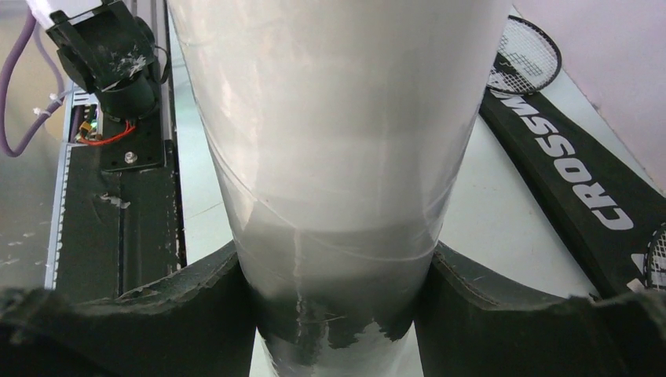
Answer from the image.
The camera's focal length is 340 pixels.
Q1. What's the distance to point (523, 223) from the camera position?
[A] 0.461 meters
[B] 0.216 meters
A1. [A] 0.461 meters

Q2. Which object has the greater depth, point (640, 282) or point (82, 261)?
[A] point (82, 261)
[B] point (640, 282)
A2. [B] point (640, 282)

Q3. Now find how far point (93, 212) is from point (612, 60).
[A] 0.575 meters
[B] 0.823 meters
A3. [B] 0.823 meters

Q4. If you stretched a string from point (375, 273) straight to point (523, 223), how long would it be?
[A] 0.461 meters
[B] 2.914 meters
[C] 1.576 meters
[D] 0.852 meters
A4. [A] 0.461 meters

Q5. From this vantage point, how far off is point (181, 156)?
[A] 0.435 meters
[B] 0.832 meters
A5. [A] 0.435 meters

